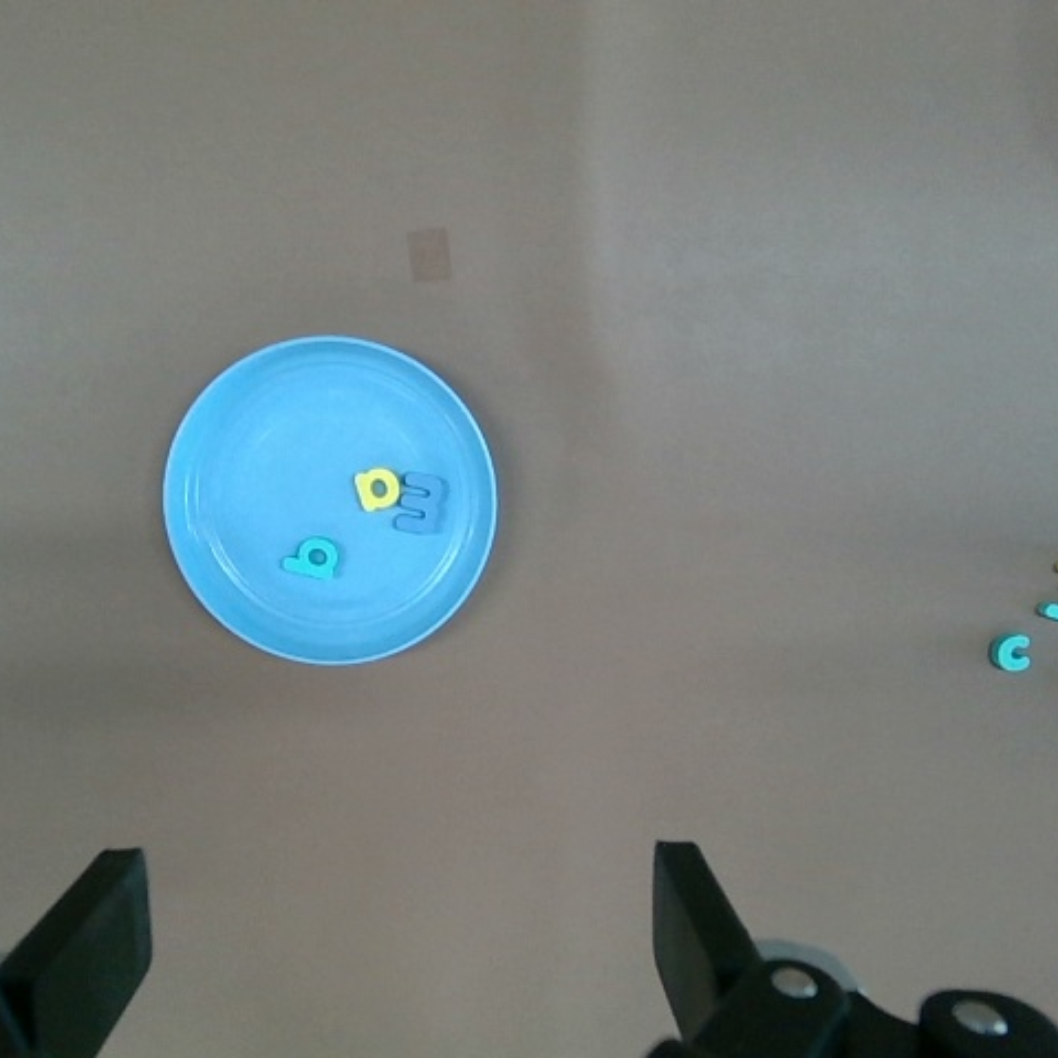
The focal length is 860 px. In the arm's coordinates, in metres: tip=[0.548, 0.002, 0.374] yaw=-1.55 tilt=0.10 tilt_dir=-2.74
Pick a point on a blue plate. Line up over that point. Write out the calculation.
Blue plate: pixel (331, 474)
Spot straight below the gripper: (419, 530)
Offset right in the picture: about -0.053 m
Offset up in the picture: about 0.036 m
Picture right, in the arm's axes = (cos(yaw), sin(yaw)) = (cos(-1.55), sin(-1.55)) = (0.021, -1.000)
Picture up, in the arm's axes = (-sin(yaw), cos(yaw)) = (1.000, 0.021)
Move = offset right * picture right + offset up * picture up = -0.053 * (0.021, -1.000) + 0.036 * (1.000, 0.021) = (0.035, 0.054) m
Target = tip + move = (0.548, 0.002) + (0.035, 0.054) = (0.583, 0.056) m
Length of the move = sqrt(0.035^2 + 0.054^2) = 0.064 m
Lined up before moving (within 0.02 m)? 0.064 >= 0.02, so no
